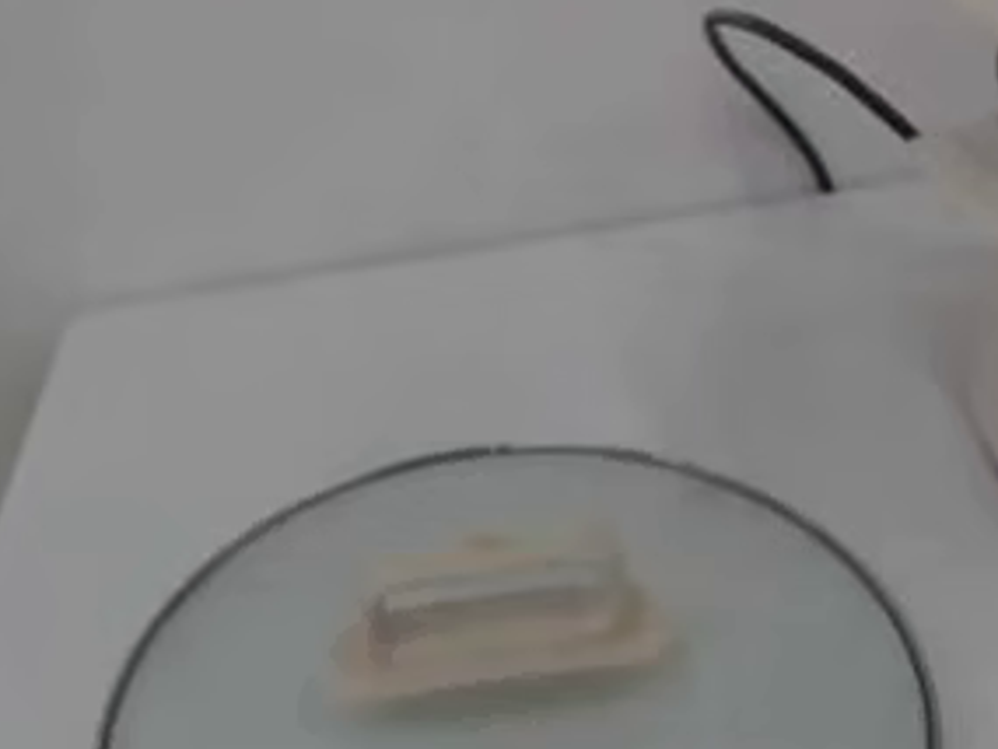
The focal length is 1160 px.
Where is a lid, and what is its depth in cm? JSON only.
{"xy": [523, 649], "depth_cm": 37.0}
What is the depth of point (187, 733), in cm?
40.6
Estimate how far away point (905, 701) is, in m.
0.38
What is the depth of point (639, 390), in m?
0.54
